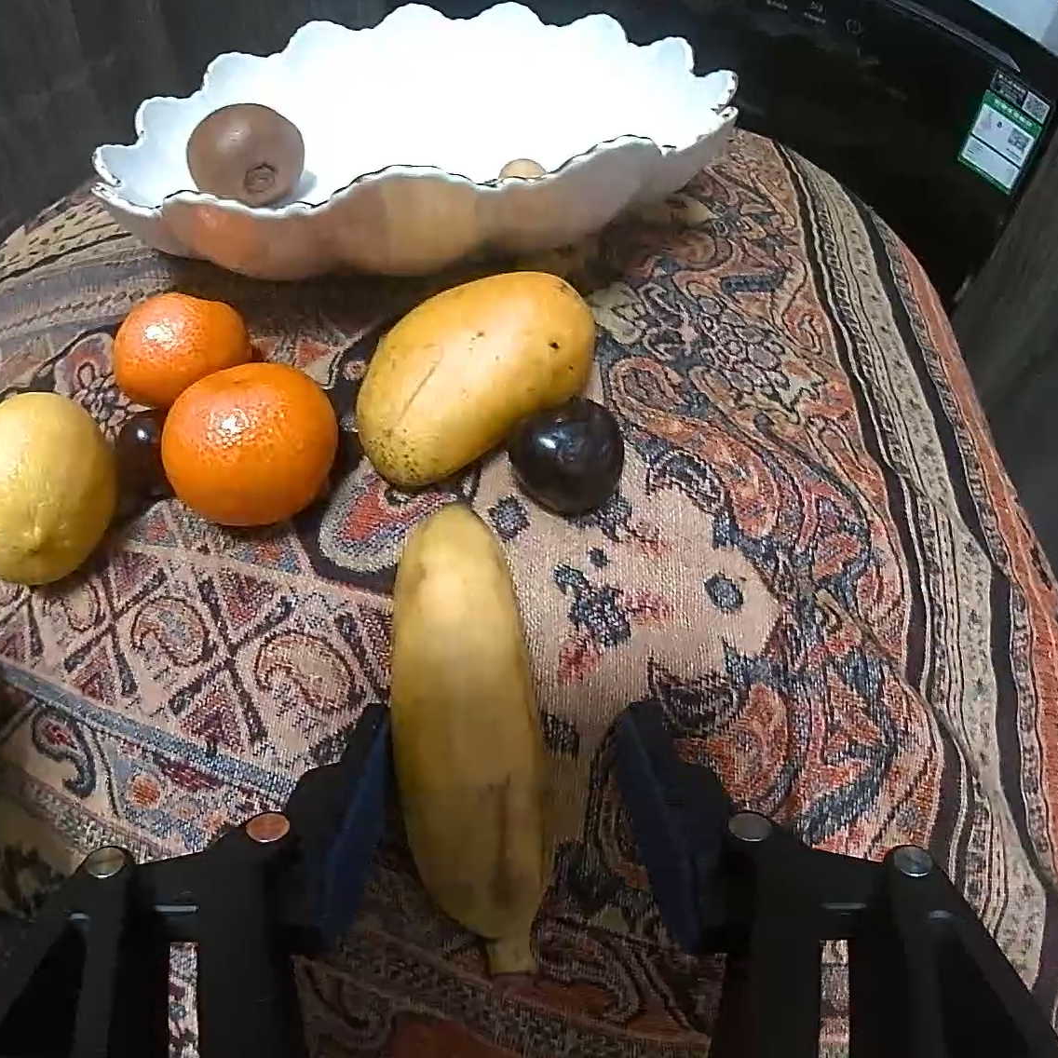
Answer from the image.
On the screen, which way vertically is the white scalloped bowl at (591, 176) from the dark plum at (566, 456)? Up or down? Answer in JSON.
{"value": "up"}

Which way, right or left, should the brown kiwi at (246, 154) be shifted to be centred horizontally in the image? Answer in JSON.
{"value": "right"}

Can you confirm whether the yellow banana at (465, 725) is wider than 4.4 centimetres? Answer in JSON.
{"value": false}

